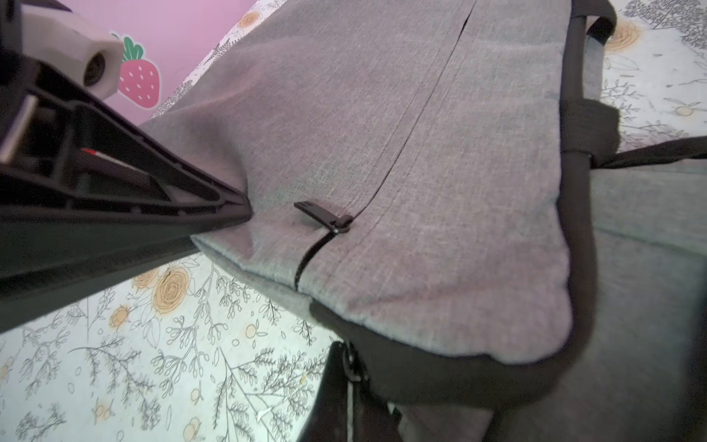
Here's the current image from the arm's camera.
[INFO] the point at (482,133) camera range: 120 mm
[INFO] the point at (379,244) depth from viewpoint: 93 mm
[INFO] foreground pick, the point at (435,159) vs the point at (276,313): the point at (435,159)
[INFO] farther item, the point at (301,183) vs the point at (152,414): the point at (152,414)
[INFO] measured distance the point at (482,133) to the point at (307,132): 91 mm
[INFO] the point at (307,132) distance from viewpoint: 141 mm
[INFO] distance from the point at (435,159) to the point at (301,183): 64 mm
